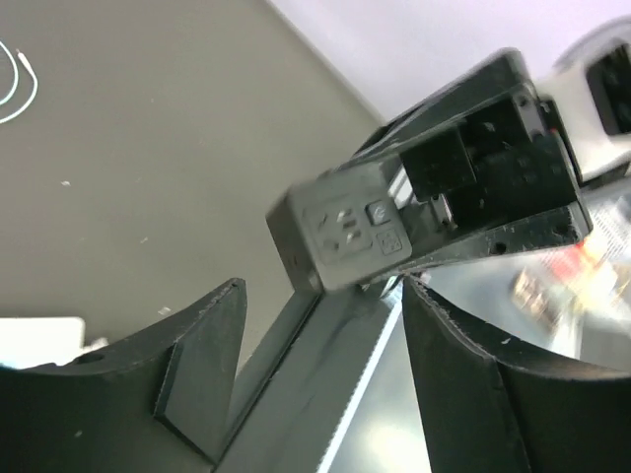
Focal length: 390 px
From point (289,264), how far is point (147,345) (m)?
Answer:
Best guess: 0.134 m.
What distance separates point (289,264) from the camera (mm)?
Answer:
Maybe 216 mm.
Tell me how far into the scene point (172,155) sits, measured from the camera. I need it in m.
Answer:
I'd say 0.526 m.
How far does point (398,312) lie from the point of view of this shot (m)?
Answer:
Somewhere near 0.634 m.
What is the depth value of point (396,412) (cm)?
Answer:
Looks like 57.5 cm.
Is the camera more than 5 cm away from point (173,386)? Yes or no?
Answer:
yes
